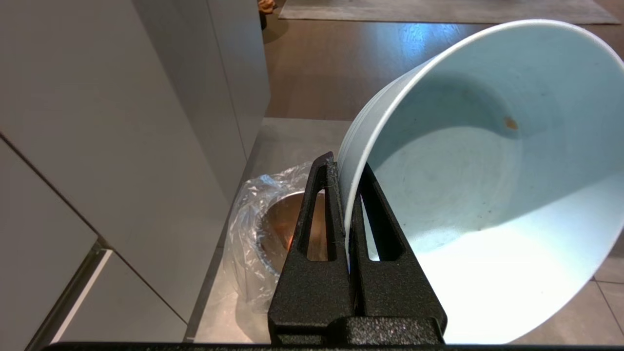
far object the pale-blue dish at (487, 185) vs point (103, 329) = point (103, 329)
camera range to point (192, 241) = 0.66 metres
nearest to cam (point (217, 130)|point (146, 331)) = point (146, 331)
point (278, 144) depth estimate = 1.14 metres
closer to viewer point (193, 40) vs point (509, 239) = point (509, 239)
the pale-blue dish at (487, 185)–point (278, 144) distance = 0.97 metres
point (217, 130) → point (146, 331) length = 0.42 metres
